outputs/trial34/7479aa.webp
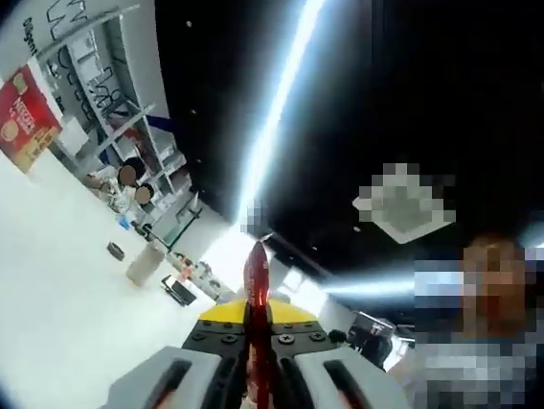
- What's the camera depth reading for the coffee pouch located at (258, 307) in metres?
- ~0.10 m
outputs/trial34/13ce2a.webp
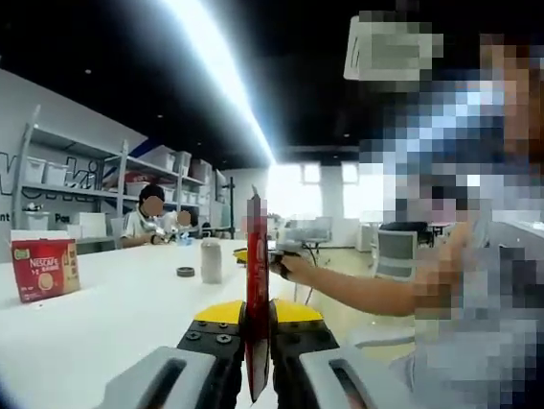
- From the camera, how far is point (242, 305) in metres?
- ~0.09 m
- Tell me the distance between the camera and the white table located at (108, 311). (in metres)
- ~0.33 m
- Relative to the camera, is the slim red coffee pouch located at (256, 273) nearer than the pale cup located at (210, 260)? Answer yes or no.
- yes
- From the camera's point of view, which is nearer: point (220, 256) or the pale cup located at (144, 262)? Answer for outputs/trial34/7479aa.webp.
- the pale cup located at (144, 262)
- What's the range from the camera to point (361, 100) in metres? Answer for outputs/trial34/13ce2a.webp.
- ~2.43 m
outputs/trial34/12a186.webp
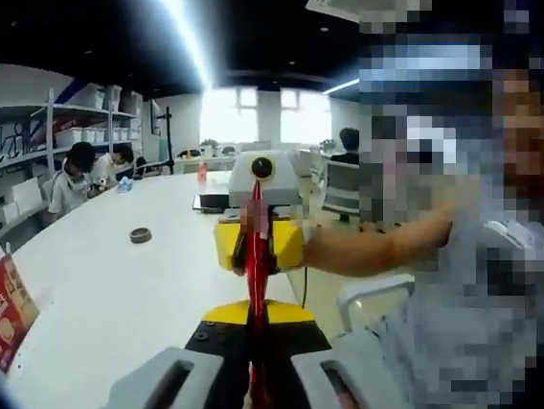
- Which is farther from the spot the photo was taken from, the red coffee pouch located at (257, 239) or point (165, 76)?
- point (165, 76)
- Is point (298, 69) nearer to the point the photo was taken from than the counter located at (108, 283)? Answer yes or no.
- no
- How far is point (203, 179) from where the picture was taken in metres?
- ~1.37 m
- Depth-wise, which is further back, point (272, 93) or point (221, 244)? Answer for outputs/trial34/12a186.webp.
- point (272, 93)
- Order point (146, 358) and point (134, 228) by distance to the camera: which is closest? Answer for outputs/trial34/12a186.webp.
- point (146, 358)
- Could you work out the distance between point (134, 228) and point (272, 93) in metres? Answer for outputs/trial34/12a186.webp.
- ~4.69 m
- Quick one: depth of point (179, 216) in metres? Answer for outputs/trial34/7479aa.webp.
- ~2.05 m
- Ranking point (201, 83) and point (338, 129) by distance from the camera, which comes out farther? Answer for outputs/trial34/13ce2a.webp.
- point (338, 129)
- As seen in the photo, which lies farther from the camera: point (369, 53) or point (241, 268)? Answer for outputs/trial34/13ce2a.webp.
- point (369, 53)
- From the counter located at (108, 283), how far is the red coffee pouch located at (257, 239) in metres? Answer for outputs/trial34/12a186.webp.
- ~0.49 m
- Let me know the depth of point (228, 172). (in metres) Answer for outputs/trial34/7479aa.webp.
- ~3.87 m
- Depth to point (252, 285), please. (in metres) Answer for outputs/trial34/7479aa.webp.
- ~0.10 m
